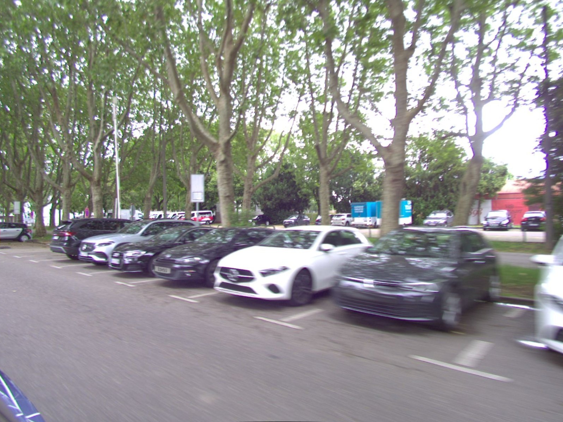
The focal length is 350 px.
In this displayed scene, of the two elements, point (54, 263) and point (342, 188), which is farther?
point (342, 188)

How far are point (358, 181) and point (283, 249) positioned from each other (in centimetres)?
3347

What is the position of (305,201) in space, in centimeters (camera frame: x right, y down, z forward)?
(333, -132, 4821)

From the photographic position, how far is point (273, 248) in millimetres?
6940

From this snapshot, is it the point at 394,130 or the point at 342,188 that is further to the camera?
the point at 342,188

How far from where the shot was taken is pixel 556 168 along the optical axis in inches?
534

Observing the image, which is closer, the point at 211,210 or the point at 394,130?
the point at 394,130

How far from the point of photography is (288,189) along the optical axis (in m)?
47.5

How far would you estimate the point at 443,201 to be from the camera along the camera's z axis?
34182 millimetres

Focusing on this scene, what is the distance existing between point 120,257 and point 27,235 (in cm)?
2461

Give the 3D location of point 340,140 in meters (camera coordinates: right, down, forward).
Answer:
(3.65, -4.26, 21.65)

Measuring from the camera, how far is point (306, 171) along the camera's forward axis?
141 ft

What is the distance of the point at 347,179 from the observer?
4002 centimetres

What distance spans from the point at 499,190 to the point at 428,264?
3439cm

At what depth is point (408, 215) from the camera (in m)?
35.5

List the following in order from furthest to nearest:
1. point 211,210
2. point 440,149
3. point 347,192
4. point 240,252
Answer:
1. point 211,210
2. point 347,192
3. point 440,149
4. point 240,252

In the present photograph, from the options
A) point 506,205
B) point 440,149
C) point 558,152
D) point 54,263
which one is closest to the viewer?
point 54,263

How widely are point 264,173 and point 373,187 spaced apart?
21.7 m

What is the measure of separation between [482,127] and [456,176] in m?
19.9

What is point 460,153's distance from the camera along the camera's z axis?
21970 mm

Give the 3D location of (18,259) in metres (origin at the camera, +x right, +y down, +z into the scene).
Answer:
(-10.59, 1.88, 14.21)

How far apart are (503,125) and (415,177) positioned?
1833cm

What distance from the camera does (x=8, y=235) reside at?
89.1ft
